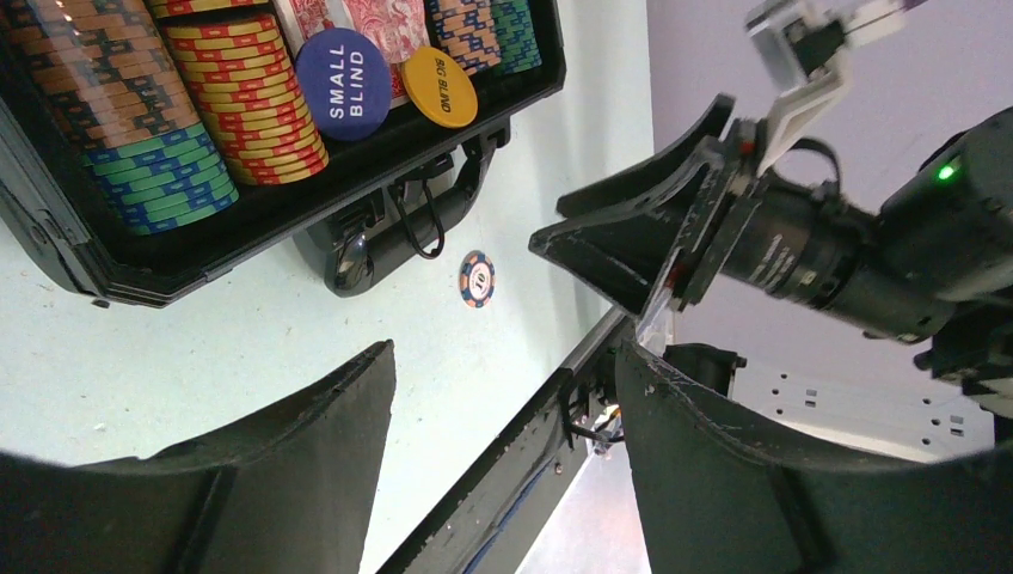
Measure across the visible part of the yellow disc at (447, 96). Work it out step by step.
True span ≈ 4.5 cm
Opposite edges: (411, 57), (471, 122)
Apparent span = √((471 − 411)² + (122 − 57)²) = 88 px
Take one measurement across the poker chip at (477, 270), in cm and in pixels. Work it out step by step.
True span ≈ 4.2 cm
Opposite edges: (477, 251), (477, 307)
Apparent span = 307 − 251 = 56 px
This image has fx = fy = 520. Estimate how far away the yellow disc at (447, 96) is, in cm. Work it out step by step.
Distance = focal length × true span ÷ apparent span = 520 × 4.5 ÷ 88 = 26.6 cm
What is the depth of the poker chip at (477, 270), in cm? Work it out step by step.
Distance = focal length × true span ÷ apparent span = 520 × 4.2 ÷ 56 = 39.0 cm
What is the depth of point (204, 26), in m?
0.17
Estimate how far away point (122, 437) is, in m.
0.20
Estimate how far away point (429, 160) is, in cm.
25.8
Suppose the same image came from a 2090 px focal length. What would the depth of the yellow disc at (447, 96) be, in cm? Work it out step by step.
Distance = focal length × true span ÷ apparent span = 2090 × 4.5 ÷ 88 = 106.9 cm
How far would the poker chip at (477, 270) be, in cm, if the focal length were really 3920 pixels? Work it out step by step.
Distance = focal length × true span ÷ apparent span = 3920 × 4.2 ÷ 56 = 294.0 cm
